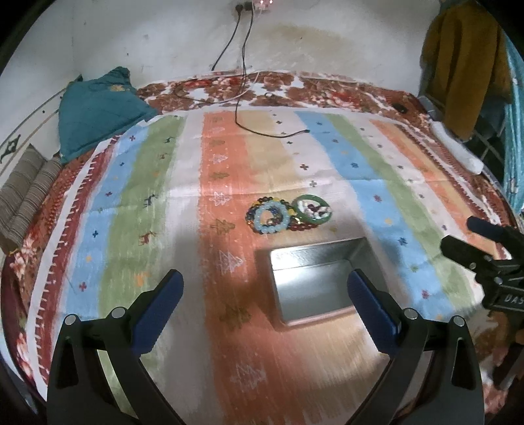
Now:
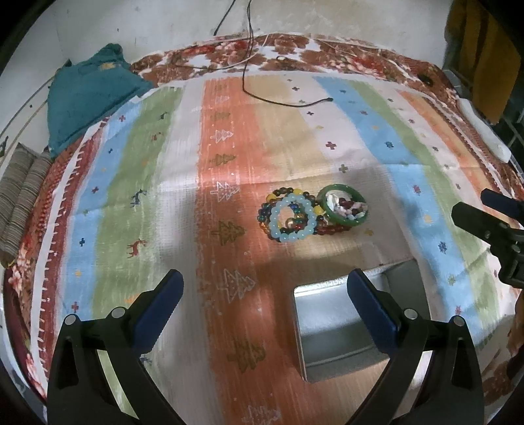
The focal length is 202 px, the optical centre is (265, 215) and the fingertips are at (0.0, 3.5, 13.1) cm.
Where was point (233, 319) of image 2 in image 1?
[225, 287]
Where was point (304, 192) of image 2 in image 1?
[280, 200]
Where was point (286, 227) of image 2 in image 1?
[266, 224]
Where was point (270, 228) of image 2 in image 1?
[254, 223]
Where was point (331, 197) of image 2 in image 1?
[301, 203]
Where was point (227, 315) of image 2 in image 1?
[220, 284]
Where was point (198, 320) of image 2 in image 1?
[197, 288]
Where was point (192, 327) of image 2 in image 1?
[191, 293]
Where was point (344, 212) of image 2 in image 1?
[311, 213]
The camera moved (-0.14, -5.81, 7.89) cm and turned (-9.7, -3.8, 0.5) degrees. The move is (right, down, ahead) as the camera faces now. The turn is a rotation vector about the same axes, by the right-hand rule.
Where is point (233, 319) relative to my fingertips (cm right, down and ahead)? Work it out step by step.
Same point in image 1: (225, 287)
Lens distortion: too large to triangulate
Estimated depth ≈ 19.4 cm
Right of the camera ≈ -3.5 cm
Down from the camera ≈ 11.1 cm
Offset = (right, down, depth) − fingertips = (-3.5, 11.1, 19.4) − (0.0, 3.5, 13.1) = (-3.5, 7.6, 6.3) cm
Between the fingers? no
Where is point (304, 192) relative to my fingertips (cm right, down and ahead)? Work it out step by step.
Same point in image 1: (280, 200)
Lens distortion: small
Without the rotation = (280, 200) rotated by (9.7, 3.8, -0.5) degrees = (294, 164)
Shift in y = 164 − 192 = -28 px
Pixels from centre = 164 − 215 = -51 px
Depth = (focal length × move down − pixels from centre × move ahead) / shift = (202 × (-5.81) − (-51) × 7.89) / (-28) = (-1173.62 − (-402.39)) / (-28) = -771.23 / (-28) = 27.5 cm
Right of the camera = (x − centre x) × depth / focal length = (304 − 265) × 27.5 / 202 = 5.3 cm
Down from the camera = (y − centre y) × depth / focal length = (192 − 215) × 27.5 / 202 = -3.1 cm
Offset = (right, down, depth) − fingertips = (5.3, -3.1, 27.5) − (0.0, 3.5, 13.1) = (5.3, -6.6, 14.4) cm
Between the fingers? no
